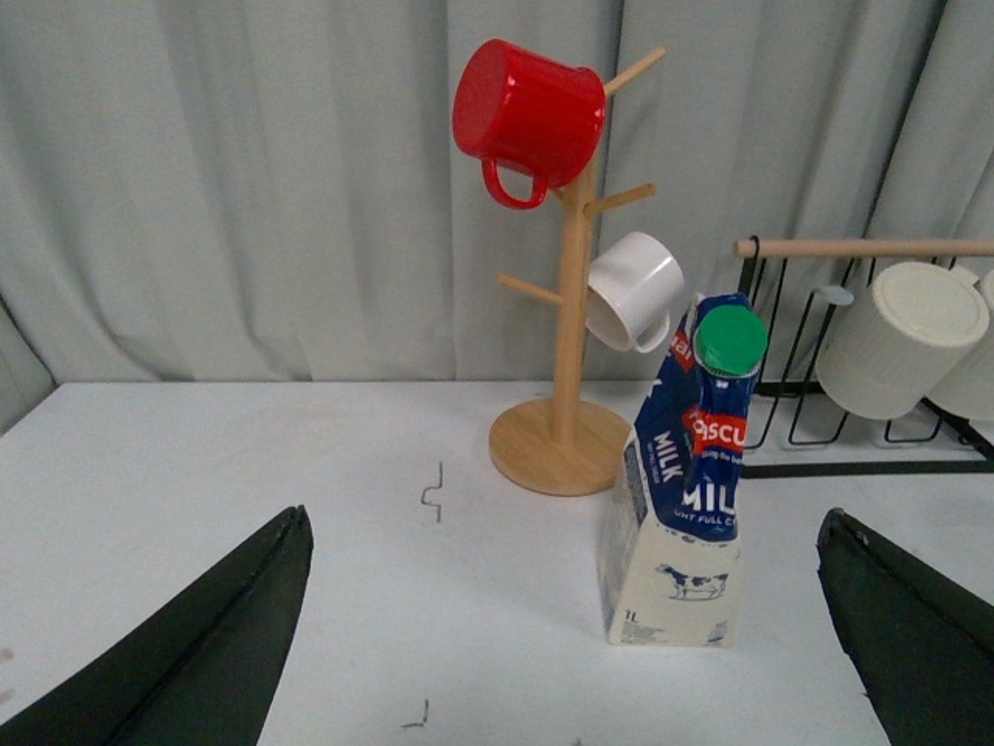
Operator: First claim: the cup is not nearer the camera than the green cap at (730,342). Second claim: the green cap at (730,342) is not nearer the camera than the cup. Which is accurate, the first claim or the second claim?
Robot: the first claim
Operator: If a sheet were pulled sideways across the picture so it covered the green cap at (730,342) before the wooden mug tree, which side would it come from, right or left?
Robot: right
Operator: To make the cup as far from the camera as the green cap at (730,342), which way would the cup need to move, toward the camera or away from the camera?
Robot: toward the camera
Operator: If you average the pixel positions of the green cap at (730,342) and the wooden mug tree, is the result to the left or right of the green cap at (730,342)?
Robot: left
